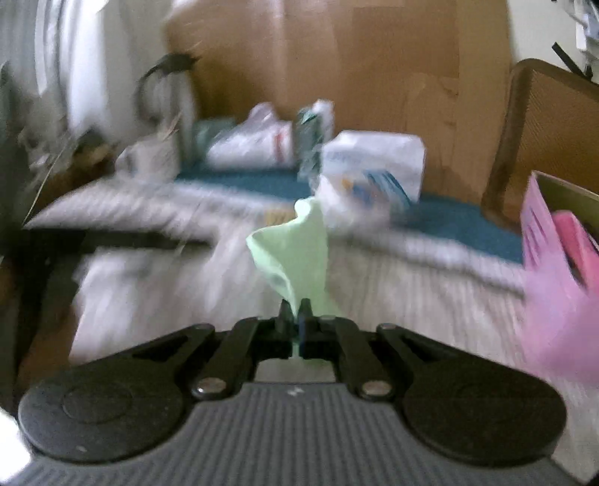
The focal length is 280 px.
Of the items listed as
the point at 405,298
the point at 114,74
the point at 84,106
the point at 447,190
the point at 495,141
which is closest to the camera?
the point at 405,298

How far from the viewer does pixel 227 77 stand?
53.1cm

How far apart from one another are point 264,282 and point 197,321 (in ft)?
0.202

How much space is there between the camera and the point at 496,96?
30.5 centimetres

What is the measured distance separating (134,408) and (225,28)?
661mm

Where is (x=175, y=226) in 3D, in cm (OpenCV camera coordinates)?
(-14.2, -1.2, 30.4)

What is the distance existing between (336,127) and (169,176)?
1.061 ft

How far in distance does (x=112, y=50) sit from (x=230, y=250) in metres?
0.733

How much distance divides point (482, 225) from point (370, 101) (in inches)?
11.11

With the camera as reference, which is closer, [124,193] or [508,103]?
[508,103]

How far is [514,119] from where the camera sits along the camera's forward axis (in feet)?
0.976

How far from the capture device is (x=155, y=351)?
0.065m

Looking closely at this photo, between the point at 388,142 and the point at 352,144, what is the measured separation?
5.0 cm

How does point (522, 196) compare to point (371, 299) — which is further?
point (522, 196)

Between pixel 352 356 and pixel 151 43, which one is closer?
pixel 352 356

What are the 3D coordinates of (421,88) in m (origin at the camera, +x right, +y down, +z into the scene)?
(0.207, -0.243, 0.369)

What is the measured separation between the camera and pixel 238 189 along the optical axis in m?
0.400

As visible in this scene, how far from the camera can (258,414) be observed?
0.047 meters

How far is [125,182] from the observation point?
1.571 ft

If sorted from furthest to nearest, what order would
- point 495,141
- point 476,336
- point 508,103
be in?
point 495,141 > point 508,103 > point 476,336

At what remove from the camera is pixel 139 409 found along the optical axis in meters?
0.042

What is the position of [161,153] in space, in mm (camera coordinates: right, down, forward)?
(-239, -148, 434)

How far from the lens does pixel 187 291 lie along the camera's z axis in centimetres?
20.7
